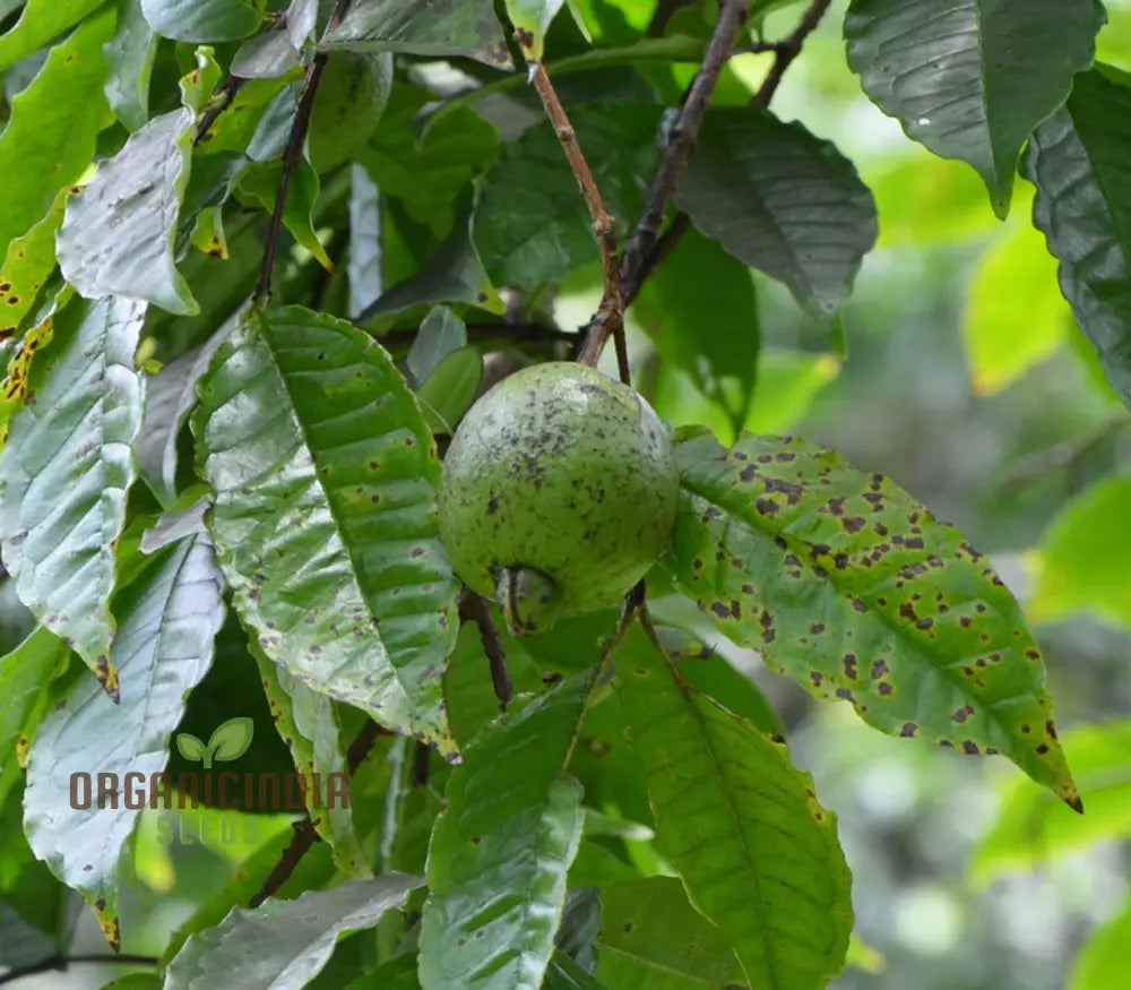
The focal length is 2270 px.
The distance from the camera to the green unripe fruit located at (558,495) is 51.3 cm.
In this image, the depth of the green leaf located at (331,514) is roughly 54.3 cm.
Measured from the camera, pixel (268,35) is 56.1 cm away.
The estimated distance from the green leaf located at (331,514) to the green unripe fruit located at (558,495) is 6.2 cm.
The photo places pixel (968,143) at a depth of 55.0 cm.
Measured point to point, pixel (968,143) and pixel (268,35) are 17.4 cm apart.
